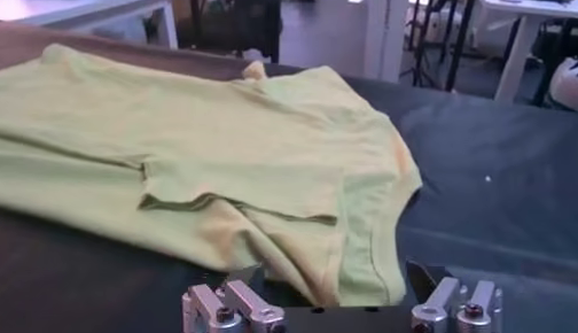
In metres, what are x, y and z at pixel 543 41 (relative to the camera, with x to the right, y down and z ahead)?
(2.045, -1.004, 2.908)

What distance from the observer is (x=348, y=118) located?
1.514 feet

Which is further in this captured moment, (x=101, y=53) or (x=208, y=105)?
(x=101, y=53)

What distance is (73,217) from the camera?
314mm

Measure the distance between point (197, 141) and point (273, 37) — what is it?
178.4 centimetres

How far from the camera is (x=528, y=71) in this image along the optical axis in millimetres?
2885

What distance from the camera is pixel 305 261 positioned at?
0.267 meters

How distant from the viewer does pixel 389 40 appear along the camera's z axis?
1128mm

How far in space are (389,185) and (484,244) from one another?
97 mm

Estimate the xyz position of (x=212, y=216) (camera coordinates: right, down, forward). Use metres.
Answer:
(-0.061, 0.040, 0.307)

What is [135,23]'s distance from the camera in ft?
9.118

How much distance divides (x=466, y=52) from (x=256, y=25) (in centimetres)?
203.1

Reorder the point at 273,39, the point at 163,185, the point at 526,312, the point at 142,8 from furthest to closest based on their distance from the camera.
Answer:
1. the point at 273,39
2. the point at 142,8
3. the point at 163,185
4. the point at 526,312

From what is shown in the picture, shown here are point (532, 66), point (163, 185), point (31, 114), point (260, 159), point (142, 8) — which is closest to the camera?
point (163, 185)

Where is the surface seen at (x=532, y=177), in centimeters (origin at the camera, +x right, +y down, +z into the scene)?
(25.1, 1.1, 36.9)

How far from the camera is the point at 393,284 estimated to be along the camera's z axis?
26.2cm

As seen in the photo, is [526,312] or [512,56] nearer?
[526,312]

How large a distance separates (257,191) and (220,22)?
70.50 inches

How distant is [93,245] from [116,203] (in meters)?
0.043

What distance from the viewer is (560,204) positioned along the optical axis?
1.092 ft

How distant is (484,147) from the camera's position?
0.416 metres

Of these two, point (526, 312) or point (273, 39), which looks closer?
point (526, 312)

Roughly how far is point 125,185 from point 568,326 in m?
0.364
